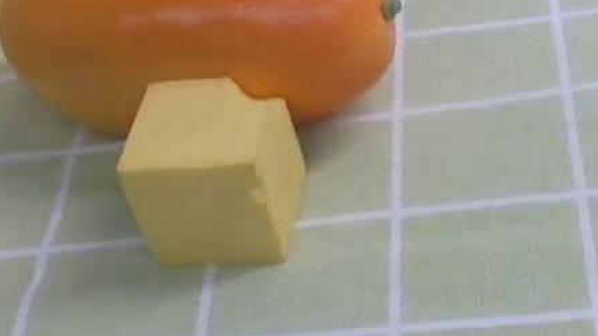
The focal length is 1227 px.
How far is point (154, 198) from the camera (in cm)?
31.4
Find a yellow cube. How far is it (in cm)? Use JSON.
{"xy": [211, 169], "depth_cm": 30.7}
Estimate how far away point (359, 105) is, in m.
0.37
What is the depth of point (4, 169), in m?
0.37
